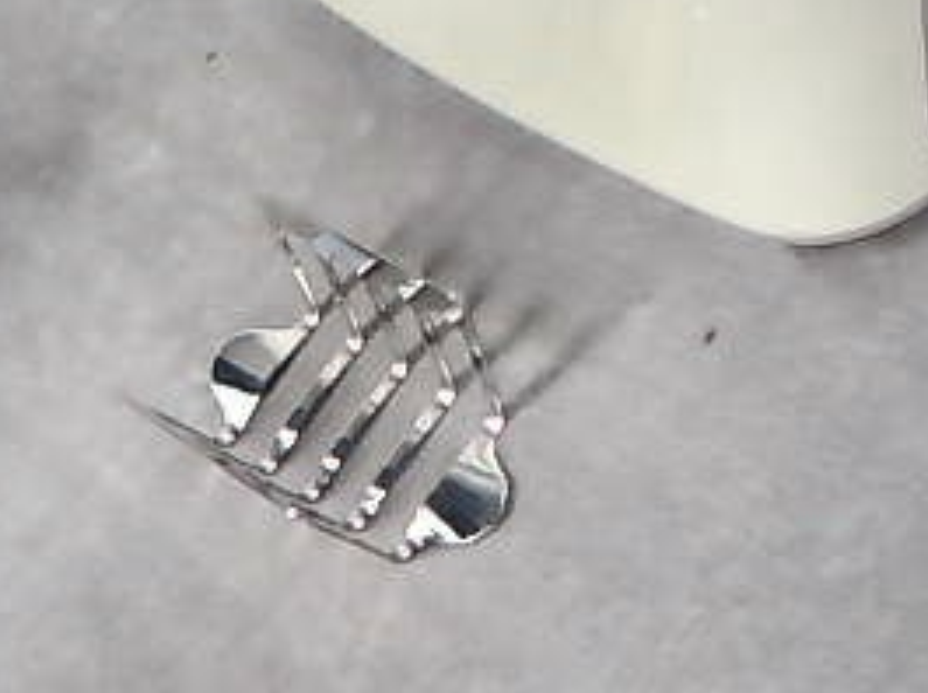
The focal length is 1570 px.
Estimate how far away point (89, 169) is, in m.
0.560
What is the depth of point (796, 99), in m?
0.366
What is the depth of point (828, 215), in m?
0.415
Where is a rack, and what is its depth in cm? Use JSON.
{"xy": [365, 386], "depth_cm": 48.9}
